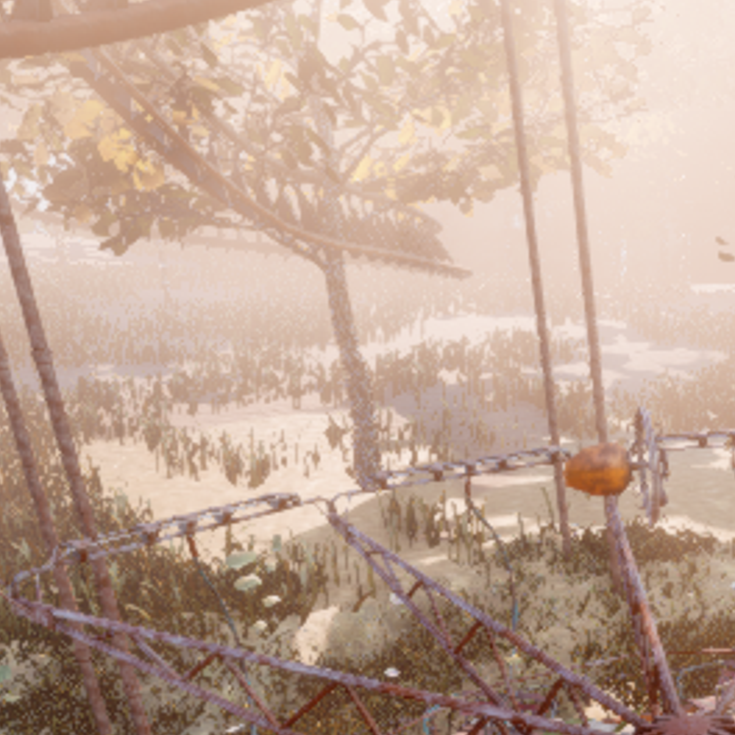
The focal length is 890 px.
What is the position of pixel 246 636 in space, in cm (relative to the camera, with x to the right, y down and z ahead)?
(-192, 440, 1470)

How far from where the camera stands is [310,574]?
59.0 feet

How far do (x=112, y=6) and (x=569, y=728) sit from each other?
11112 millimetres

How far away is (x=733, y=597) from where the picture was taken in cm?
1261

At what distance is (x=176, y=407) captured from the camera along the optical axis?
35.4 meters

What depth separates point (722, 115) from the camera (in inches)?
2472

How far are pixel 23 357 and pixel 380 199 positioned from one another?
831 inches

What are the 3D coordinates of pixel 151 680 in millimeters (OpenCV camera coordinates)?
(-3310, 4962, 14338)

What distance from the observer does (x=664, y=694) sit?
439 cm

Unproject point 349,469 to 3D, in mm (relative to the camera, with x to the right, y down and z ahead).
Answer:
(-381, 3019, 26272)

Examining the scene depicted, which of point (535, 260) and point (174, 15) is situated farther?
point (535, 260)

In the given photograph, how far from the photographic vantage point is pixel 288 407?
34.5 m

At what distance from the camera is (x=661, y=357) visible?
138 feet

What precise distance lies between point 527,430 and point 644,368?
38.3ft

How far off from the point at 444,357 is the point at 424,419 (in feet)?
30.0

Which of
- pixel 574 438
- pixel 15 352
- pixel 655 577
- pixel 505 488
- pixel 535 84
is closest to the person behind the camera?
pixel 655 577

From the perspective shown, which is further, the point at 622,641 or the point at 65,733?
the point at 65,733

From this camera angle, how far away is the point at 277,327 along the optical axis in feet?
163

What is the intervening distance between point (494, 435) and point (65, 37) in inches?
734

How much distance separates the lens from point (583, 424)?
30.5 meters

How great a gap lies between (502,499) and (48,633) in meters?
11.6

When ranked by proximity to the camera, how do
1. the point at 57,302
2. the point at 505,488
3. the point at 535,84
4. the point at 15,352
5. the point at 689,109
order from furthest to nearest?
the point at 689,109, the point at 57,302, the point at 15,352, the point at 535,84, the point at 505,488

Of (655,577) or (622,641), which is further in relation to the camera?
(655,577)
